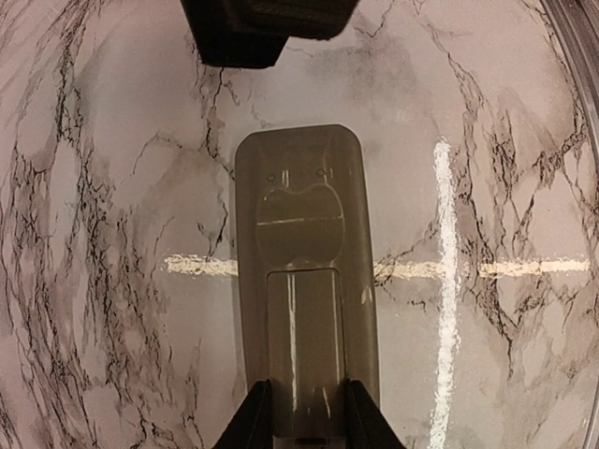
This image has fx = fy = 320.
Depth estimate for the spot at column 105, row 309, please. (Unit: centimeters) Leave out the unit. 13.0
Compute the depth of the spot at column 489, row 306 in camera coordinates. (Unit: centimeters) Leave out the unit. 11.8
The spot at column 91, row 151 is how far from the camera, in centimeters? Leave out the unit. 14.1
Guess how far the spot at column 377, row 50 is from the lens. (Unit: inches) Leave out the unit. 5.3
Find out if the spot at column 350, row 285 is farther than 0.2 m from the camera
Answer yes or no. no
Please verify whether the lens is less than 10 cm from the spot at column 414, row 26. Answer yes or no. no
